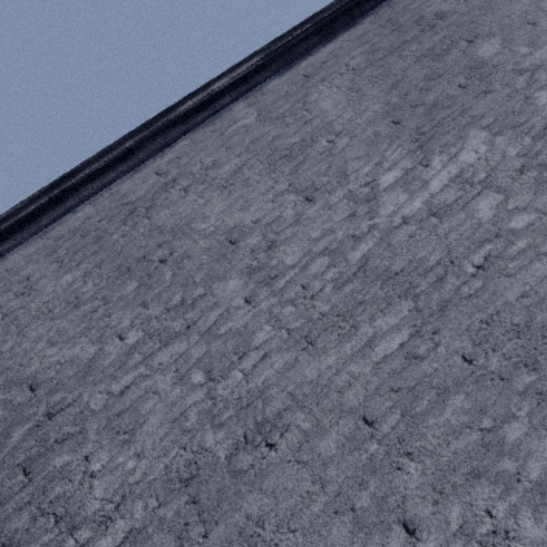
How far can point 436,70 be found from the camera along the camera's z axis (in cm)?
396

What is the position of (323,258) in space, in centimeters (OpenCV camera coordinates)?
(36, -12, 344)

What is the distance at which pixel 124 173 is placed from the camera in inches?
178

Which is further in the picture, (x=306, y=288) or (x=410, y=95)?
(x=410, y=95)

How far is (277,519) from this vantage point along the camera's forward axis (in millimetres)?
2816

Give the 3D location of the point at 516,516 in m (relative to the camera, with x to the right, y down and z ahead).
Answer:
(1.16, 1.13, 2.44)

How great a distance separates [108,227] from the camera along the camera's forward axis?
13.9ft

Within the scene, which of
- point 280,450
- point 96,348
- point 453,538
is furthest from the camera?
point 96,348

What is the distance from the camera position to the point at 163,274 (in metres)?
3.84

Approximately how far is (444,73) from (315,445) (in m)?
3.08

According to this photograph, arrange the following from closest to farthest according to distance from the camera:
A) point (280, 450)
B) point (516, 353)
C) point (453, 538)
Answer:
point (453, 538) → point (516, 353) → point (280, 450)

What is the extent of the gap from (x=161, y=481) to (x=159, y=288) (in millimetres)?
1258

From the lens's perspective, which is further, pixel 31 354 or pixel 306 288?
pixel 31 354

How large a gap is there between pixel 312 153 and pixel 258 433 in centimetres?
211

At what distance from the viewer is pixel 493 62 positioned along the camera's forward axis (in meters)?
3.79

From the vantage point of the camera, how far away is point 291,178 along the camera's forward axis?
389 centimetres

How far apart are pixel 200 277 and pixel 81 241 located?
121cm

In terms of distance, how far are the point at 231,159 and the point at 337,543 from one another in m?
2.83

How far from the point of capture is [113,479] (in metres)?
3.22

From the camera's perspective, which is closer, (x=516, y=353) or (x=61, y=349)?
(x=516, y=353)

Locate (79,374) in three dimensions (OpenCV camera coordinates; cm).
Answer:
(-126, 63, 365)

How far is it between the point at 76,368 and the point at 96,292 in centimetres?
56

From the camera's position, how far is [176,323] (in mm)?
3589
